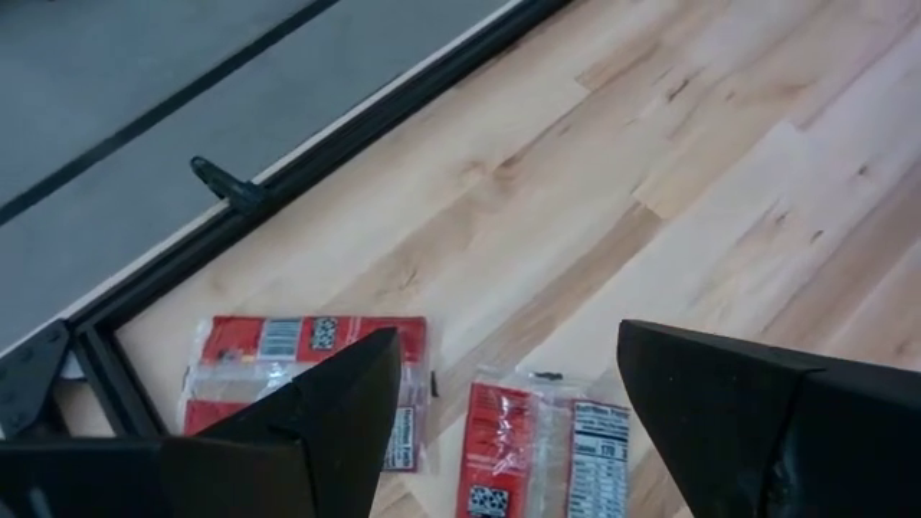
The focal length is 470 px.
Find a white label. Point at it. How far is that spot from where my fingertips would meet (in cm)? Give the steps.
Where the fingertips would meet: at (507, 344), depth ≈ 11.0 cm
White label: at (599, 419), depth ≈ 28.8 cm
Forward = object depth - fingertip depth = 28.8 - 11.0 = 17.8 cm
Right of the fingertips ≈ 7.4 cm
Down from the fingertips ≈ 7.8 cm
Straight-line distance = √(forward² + right² + down²) = √(17.8² + 7.4² + 7.8²) = 20.8 cm
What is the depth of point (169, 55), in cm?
159.8
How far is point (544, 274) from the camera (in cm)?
33.9
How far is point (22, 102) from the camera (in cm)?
154.3
